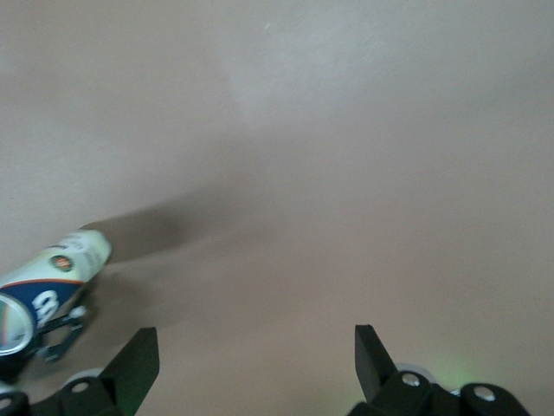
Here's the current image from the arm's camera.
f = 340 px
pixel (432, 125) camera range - 0.508 m.
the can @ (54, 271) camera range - 0.411 m.
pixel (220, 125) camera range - 0.496 m.
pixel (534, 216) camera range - 0.559 m.
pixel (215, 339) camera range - 0.604 m.
